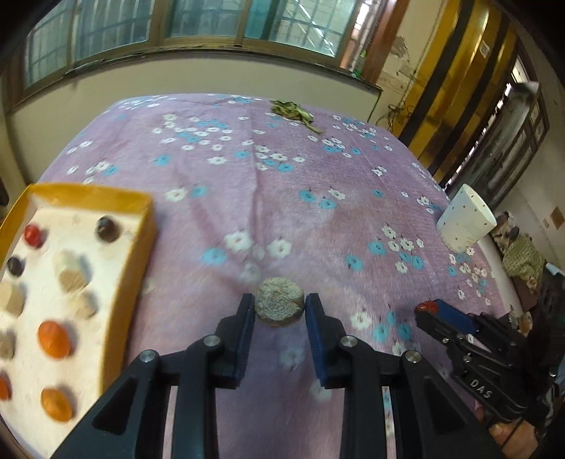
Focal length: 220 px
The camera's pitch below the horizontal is 48°.
